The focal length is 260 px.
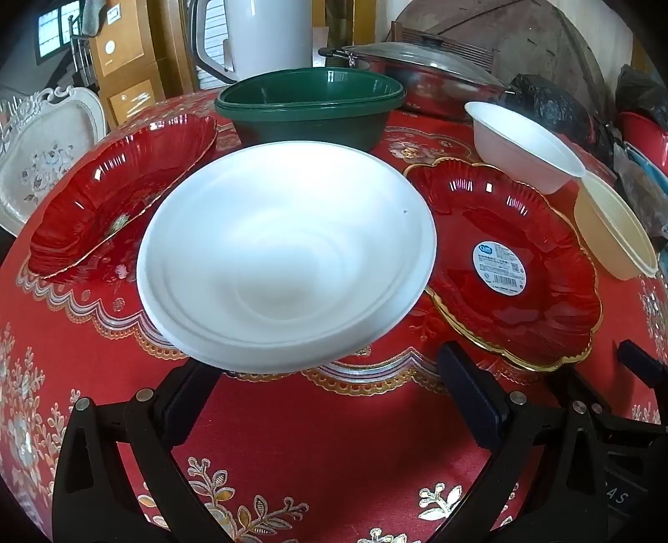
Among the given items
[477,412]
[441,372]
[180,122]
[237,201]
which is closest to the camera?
[477,412]

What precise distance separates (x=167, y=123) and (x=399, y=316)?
0.27 m

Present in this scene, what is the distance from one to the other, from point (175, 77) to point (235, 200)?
108.5 centimetres

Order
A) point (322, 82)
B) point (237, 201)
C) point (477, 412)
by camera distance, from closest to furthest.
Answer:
1. point (477, 412)
2. point (237, 201)
3. point (322, 82)

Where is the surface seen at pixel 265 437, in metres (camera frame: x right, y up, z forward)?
(-0.028, -0.070, 0.091)

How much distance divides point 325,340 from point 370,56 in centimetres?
33.7

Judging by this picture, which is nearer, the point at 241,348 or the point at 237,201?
the point at 241,348

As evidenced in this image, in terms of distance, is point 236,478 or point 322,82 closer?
point 236,478

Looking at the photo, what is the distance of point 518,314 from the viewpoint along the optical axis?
0.395ft

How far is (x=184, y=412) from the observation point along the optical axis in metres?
0.07

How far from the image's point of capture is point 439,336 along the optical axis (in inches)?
4.66

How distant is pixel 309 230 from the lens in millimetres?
137

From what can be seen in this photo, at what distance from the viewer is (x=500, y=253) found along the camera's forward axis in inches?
5.72

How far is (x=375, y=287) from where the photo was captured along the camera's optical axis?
0.342 ft

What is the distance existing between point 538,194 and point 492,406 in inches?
7.04

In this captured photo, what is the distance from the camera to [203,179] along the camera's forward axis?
0.12 m

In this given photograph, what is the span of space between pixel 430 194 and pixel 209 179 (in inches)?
5.52

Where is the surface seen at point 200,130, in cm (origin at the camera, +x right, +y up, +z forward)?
(-11.6, 12.8, 18.3)

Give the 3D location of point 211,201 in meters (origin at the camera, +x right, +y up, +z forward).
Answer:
(-0.064, 0.039, 0.123)

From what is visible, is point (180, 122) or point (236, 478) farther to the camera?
point (180, 122)

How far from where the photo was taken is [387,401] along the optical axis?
0.332ft

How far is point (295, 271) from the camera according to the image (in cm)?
12.6
